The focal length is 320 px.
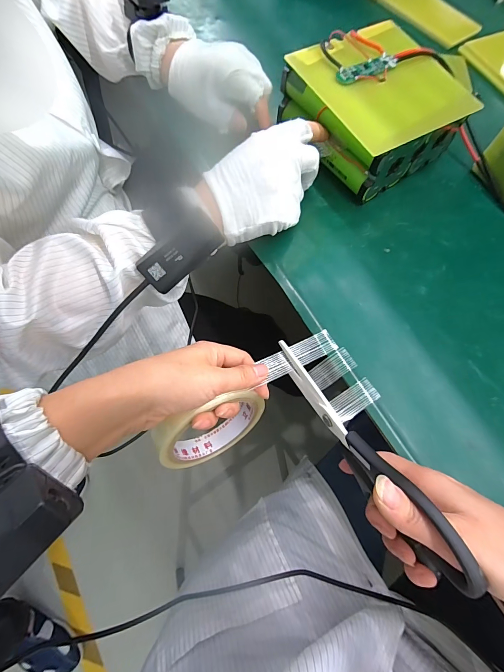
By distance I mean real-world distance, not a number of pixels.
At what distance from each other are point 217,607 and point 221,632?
0.020m

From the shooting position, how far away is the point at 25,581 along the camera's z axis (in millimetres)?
747

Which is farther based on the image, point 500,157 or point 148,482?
point 148,482

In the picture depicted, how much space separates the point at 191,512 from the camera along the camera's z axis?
846 millimetres

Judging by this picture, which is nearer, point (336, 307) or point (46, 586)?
point (336, 307)

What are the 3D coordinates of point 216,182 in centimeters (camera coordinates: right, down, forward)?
(-3.1, -13.5, 28.0)

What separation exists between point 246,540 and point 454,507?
0.284 m

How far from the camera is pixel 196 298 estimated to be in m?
0.523

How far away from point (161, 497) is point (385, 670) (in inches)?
28.30

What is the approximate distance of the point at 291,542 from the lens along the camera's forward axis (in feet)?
1.214

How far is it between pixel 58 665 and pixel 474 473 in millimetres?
943

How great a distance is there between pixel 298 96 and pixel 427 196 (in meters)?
0.170

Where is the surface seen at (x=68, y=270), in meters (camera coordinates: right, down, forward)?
(-0.150, -0.054, 0.262)

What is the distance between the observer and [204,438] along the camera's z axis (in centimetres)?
30.9

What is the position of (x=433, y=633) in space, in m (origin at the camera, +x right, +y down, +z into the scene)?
(0.188, 0.307, 0.329)

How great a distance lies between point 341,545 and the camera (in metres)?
0.368

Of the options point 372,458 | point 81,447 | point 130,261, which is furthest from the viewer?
point 130,261

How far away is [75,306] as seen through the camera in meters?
0.268

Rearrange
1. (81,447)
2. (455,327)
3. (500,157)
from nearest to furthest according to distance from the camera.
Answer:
(81,447) < (455,327) < (500,157)

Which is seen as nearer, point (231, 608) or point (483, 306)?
point (483, 306)

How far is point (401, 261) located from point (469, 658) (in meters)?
0.402

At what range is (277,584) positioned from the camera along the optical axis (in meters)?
0.342

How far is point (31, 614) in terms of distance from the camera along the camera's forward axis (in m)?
0.703
